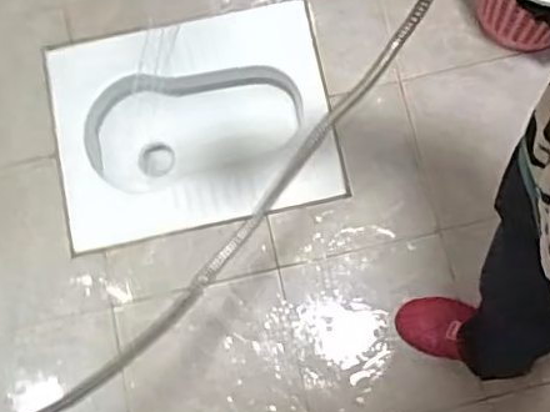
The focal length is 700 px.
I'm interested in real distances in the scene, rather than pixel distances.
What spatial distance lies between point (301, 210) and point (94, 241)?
1.259ft

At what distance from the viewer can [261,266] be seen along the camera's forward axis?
1.295m

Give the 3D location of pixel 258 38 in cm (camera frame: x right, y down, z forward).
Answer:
(-3.2, -33.3, 139.8)

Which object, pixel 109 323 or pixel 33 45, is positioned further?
pixel 33 45

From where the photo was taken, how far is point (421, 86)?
1.332m

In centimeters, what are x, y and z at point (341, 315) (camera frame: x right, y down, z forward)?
(12.2, 19.8, 126.5)

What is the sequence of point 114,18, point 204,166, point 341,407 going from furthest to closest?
1. point 204,166
2. point 114,18
3. point 341,407

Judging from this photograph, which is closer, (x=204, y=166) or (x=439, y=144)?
(x=439, y=144)

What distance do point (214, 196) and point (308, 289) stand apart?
245mm

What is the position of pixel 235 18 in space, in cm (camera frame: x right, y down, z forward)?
(-7.6, -37.4, 140.6)

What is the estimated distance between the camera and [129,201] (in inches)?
52.25

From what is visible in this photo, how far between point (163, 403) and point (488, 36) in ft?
3.004

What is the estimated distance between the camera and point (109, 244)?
1.314 metres

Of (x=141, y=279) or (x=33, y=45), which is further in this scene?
(x=33, y=45)

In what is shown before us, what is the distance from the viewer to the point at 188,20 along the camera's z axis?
1409mm

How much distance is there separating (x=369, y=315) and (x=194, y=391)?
0.342m

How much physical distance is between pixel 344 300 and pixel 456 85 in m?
0.464

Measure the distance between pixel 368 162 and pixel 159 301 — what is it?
0.462 m

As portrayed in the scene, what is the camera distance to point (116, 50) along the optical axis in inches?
55.15

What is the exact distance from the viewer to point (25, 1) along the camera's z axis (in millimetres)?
1449

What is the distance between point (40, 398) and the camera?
1.230 meters

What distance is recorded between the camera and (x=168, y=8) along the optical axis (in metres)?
1.397

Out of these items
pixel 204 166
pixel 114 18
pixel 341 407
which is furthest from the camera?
pixel 204 166
